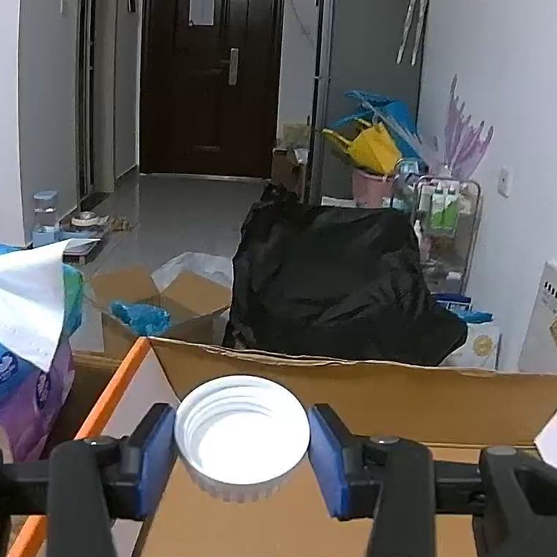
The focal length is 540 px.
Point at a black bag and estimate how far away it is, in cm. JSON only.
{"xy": [324, 280], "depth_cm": 139.5}
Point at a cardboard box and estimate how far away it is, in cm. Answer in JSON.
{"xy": [460, 413], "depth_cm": 36.0}
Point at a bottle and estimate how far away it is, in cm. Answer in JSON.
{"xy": [47, 198], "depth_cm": 261.1}
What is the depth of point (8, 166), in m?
2.402
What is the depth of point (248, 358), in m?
0.364
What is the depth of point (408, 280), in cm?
135.1
